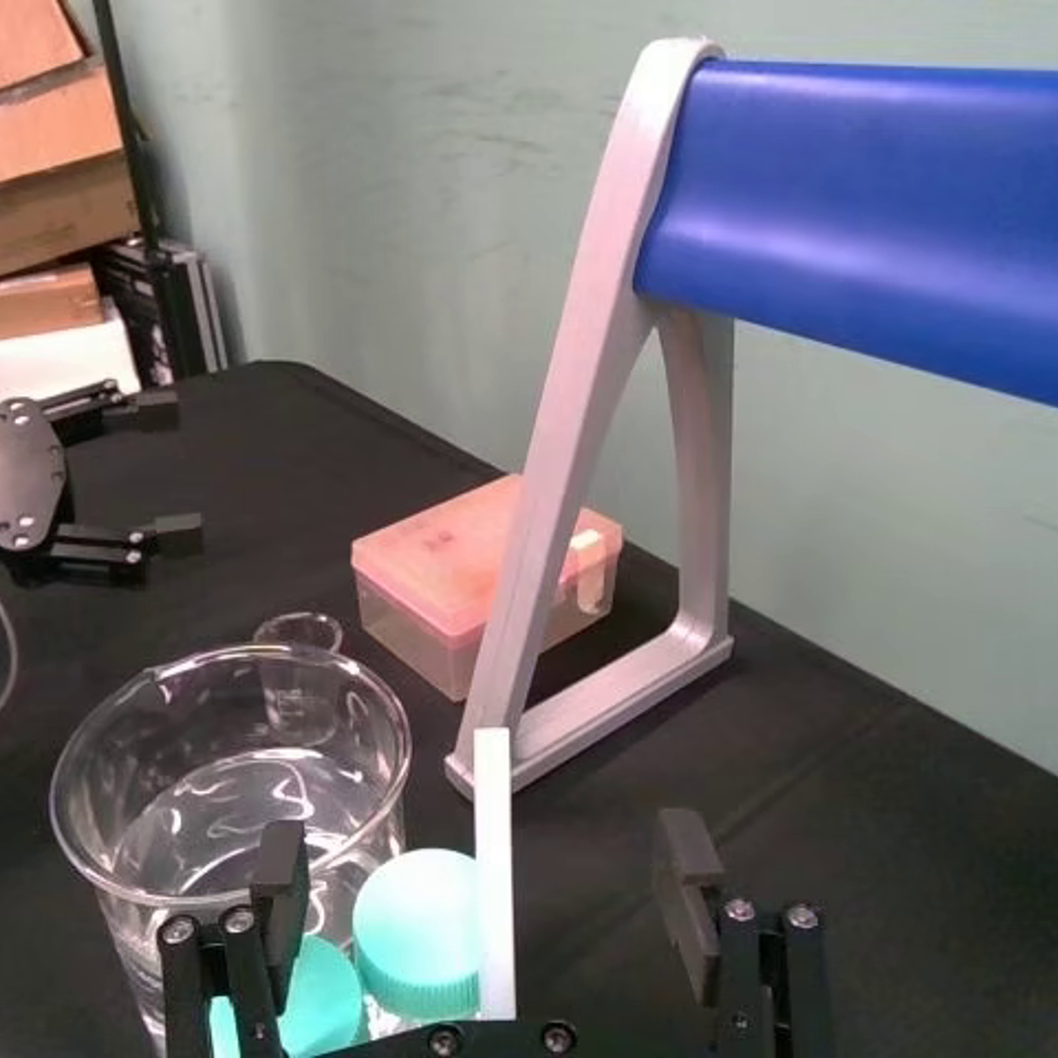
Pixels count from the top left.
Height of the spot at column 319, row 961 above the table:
12 cm.
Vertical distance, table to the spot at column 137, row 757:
10 cm.
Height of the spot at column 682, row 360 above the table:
17 cm.
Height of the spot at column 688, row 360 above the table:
17 cm.
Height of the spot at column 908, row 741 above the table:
0 cm.
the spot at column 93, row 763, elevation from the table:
11 cm.
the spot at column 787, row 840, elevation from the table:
0 cm.
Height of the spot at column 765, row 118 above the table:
26 cm.
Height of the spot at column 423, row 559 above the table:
5 cm.
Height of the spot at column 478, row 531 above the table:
5 cm.
